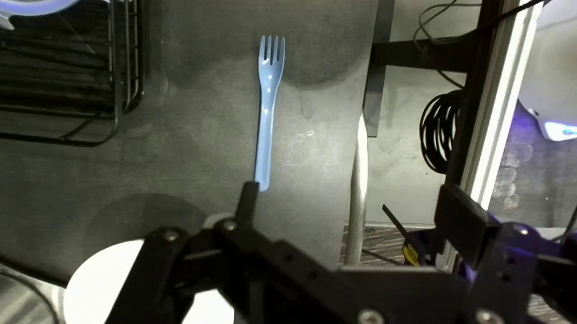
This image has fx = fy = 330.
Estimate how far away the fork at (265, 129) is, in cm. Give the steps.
Actual size ≈ 17.0 cm
Edge pixels: (261, 191), (272, 41)
Size in the image = √((272 − 261)² + (191 − 41)²) = 150 px
Distance from the camera = focal length × actual size ÷ size in the image = 330 × 17.0 ÷ 150 = 37.4 cm
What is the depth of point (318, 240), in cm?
42.4
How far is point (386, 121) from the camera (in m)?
1.345
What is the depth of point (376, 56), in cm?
113.7
